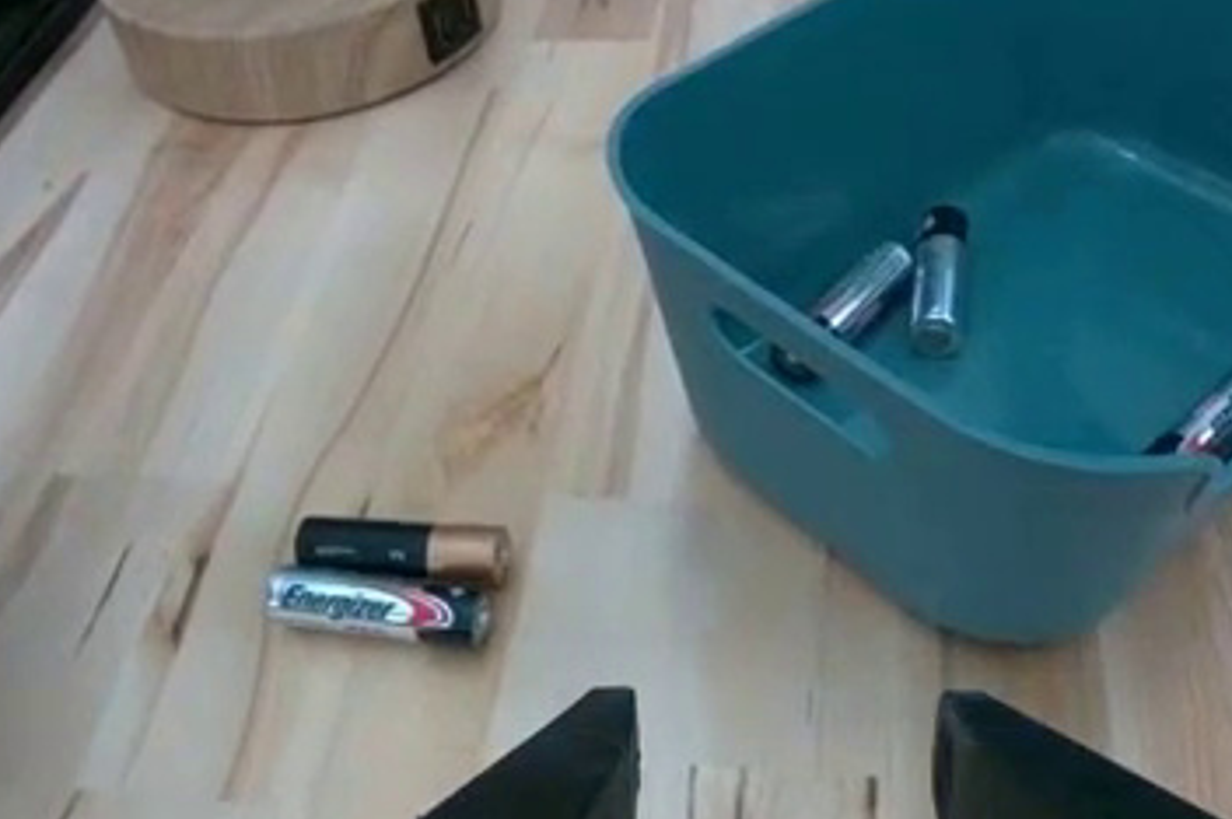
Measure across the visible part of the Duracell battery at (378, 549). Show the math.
Real span ~ 4.9 cm
Opposite edges: (295, 545), (508, 557)
Apparent span = sqrt((508 - 295)**2 + (557 - 545)**2) = 213 px
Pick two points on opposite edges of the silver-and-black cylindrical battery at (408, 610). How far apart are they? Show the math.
Real span ~ 5.2 cm
Opposite edges: (266, 593), (491, 621)
Apparent span = sqrt((491 - 266)**2 + (621 - 593)**2) = 227 px
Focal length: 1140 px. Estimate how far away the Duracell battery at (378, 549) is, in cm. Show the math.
Depth = focal length * real span / apparent span = 1140 * 4.9 / 213 = 26.2 cm
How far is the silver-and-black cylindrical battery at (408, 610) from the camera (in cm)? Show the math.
Depth = focal length * real span / apparent span = 1140 * 5.2 / 227 = 26.1 cm
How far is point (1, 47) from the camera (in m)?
0.399
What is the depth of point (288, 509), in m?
0.282
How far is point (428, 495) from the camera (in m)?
0.283
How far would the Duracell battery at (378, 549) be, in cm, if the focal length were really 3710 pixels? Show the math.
Depth = focal length * real span / apparent span = 3710 * 4.9 / 213 = 85.3 cm
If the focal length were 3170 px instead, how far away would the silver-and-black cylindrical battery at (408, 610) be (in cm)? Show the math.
Depth = focal length * real span / apparent span = 3170 * 5.2 / 227 = 72.6 cm
